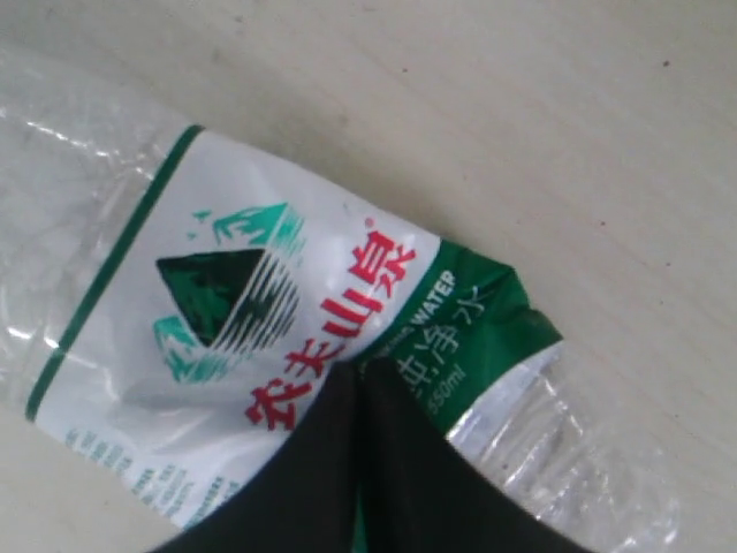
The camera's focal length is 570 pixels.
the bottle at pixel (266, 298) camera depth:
10.3 centimetres.
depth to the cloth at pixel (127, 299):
Not visible.
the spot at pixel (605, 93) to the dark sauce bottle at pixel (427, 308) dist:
Dark sauce bottle not visible.
